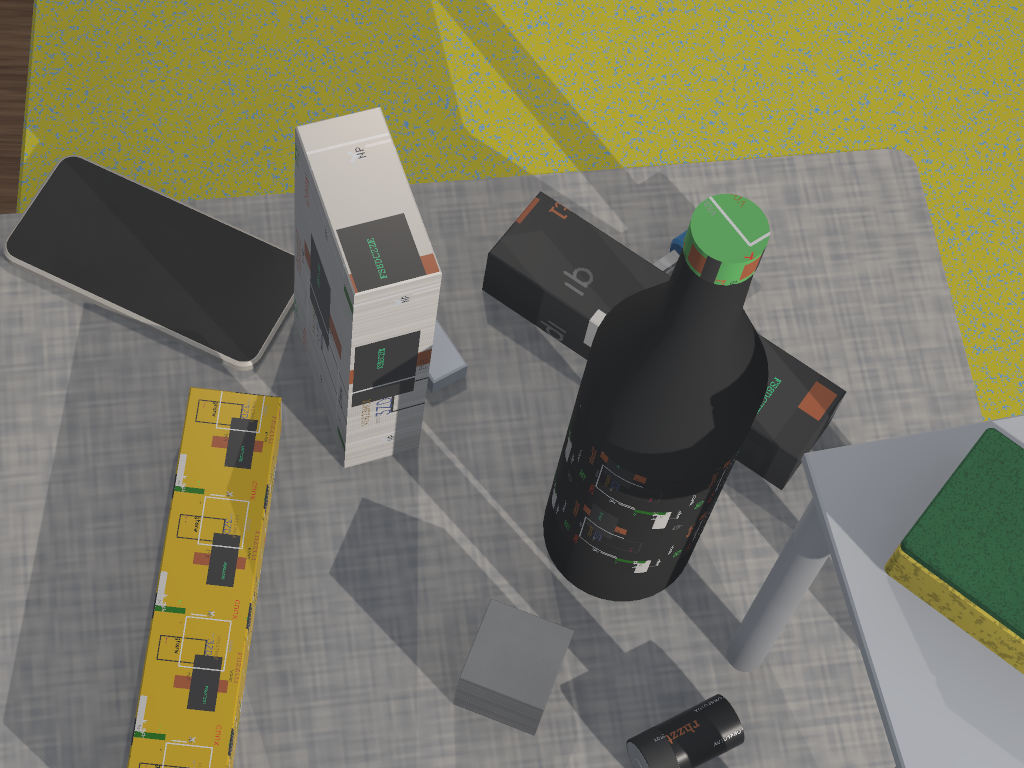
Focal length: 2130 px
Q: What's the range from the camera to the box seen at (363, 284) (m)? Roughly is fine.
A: 0.90
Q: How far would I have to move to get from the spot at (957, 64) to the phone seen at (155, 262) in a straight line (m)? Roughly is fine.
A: 0.47
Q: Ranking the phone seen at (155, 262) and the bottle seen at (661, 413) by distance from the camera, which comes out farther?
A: phone
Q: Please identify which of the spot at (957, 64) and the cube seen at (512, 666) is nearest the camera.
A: cube seen at (512, 666)
